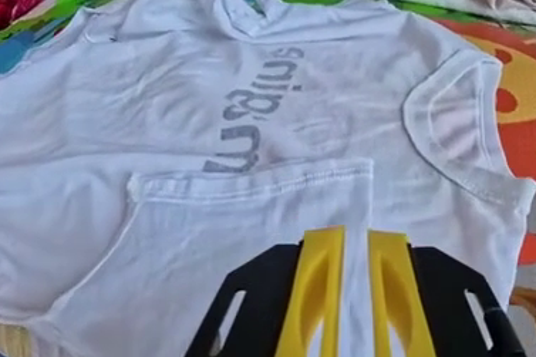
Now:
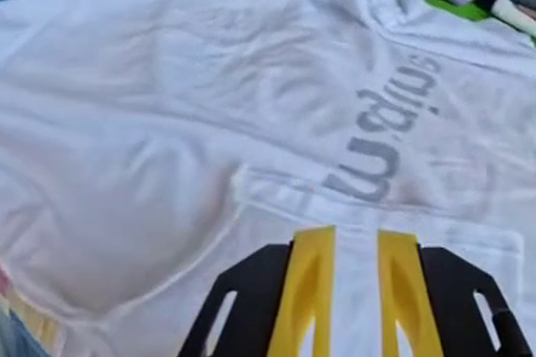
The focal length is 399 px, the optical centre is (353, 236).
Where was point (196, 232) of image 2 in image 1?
[111, 234]
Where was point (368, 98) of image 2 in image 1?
[239, 96]
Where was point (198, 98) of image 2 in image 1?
[100, 138]
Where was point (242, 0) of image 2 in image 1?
[130, 50]
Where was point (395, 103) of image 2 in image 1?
[263, 92]
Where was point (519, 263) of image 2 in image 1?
[370, 180]
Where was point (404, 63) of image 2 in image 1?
[269, 58]
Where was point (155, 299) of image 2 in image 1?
[87, 290]
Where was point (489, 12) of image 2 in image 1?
out of view
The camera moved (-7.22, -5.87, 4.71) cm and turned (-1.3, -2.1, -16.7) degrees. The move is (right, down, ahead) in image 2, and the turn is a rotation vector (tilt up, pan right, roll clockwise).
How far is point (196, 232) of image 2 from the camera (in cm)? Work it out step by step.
Match in image 1: (111, 234)
Lens distortion: too large to triangulate
Depth by eye: about 24.1 cm
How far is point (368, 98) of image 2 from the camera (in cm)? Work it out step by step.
Match in image 1: (239, 96)
Lens distortion: too large to triangulate
Depth by eye: about 34.6 cm
